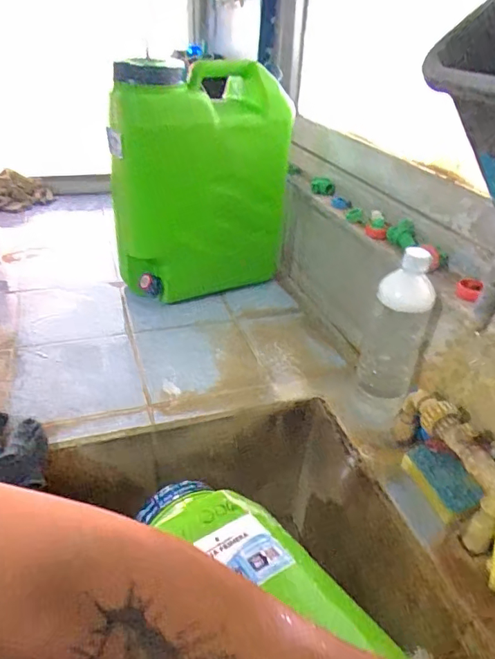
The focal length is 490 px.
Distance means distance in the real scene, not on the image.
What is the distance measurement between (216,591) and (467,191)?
649 millimetres

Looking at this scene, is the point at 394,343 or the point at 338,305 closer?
the point at 394,343

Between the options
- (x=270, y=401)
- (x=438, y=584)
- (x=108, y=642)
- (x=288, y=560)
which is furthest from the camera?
(x=270, y=401)

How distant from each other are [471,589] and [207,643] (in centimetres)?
41.7

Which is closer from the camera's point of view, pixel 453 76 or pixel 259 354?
pixel 453 76

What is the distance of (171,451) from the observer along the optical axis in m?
0.750

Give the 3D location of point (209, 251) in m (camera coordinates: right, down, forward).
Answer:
(-0.080, -0.164, 1.024)

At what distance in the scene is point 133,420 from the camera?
734 millimetres

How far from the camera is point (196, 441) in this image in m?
0.757

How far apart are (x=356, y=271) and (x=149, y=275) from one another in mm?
414

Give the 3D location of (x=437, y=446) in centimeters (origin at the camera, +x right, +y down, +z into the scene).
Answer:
(25.8, 15.9, 66.4)

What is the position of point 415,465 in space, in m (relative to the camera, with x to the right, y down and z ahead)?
(0.228, 0.185, 0.666)

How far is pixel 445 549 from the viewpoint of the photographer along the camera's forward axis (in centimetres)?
60.1

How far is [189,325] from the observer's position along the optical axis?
0.983m

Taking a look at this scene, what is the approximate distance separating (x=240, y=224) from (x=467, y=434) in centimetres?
61.0

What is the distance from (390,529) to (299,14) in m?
1.186

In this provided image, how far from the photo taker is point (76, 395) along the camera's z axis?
0.788 meters

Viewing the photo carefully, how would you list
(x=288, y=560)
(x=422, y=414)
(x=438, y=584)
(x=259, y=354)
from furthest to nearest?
(x=259, y=354) > (x=422, y=414) > (x=438, y=584) > (x=288, y=560)

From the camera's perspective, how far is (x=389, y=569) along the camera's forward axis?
0.656 metres

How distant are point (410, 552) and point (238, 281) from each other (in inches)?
26.04

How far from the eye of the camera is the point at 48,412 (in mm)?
749

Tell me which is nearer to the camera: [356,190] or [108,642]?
[108,642]

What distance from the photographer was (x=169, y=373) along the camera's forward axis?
843 millimetres
